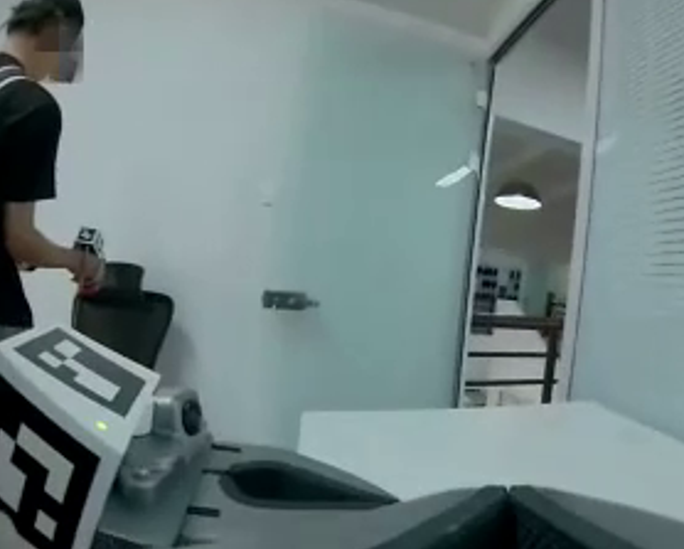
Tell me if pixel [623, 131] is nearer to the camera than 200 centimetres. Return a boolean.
true
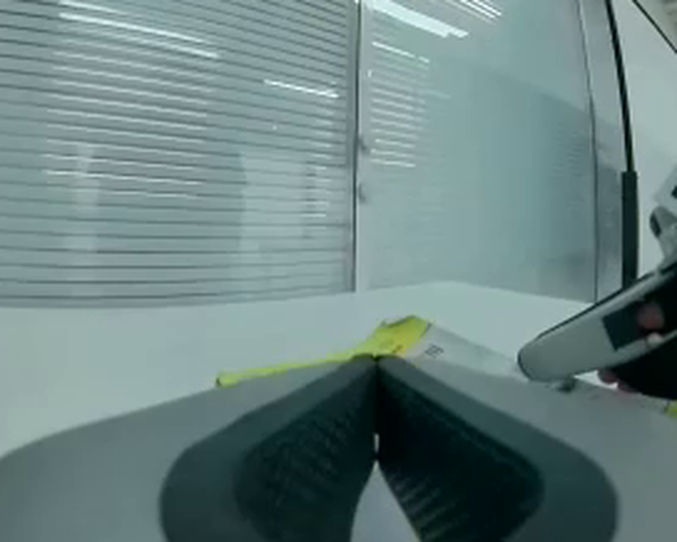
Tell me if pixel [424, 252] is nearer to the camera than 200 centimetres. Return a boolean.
true
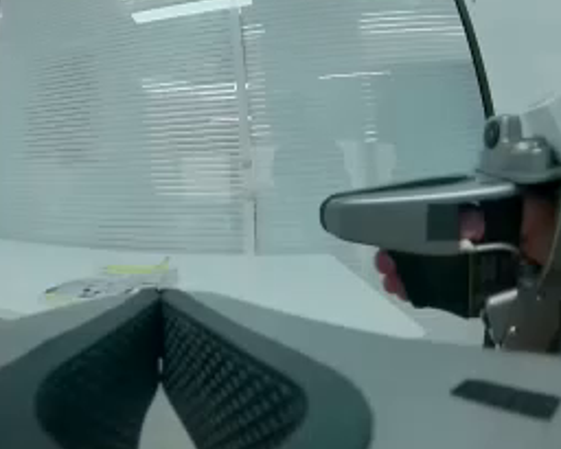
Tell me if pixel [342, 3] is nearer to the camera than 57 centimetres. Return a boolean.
false
